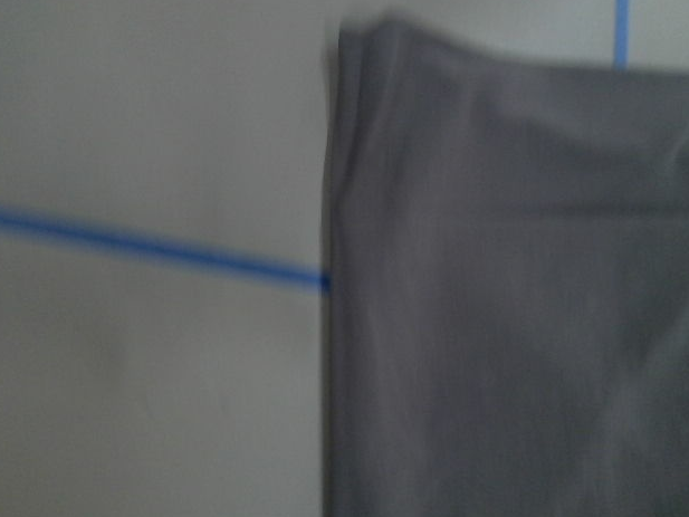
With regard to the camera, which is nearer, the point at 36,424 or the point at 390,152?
the point at 36,424

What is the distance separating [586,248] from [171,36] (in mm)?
249

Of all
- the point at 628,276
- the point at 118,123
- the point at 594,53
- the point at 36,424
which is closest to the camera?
the point at 36,424

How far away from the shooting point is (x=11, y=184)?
230 mm

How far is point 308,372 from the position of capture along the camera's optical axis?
246 millimetres

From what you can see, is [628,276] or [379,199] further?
[628,276]

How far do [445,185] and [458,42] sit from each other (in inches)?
3.41

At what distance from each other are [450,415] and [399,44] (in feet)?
0.66

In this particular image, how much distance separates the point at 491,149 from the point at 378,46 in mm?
84

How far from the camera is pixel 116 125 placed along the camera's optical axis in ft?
0.80

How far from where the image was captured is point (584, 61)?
318mm

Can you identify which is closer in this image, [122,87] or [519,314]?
[122,87]

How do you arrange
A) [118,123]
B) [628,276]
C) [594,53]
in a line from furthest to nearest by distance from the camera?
[594,53], [628,276], [118,123]

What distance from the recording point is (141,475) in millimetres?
223

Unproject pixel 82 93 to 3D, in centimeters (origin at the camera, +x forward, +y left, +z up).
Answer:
(24.3, 12.3, 7.7)

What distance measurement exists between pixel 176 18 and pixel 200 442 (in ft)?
0.67

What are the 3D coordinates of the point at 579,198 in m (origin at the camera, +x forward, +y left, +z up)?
(0.299, -0.135, 0.035)

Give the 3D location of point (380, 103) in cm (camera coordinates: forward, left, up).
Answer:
(27.8, -1.9, 8.3)

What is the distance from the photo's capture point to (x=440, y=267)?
0.27 metres

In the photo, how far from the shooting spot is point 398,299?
0.860 feet

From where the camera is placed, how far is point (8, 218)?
227 millimetres

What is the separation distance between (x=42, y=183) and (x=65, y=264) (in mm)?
38

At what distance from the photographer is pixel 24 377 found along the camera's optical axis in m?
0.22
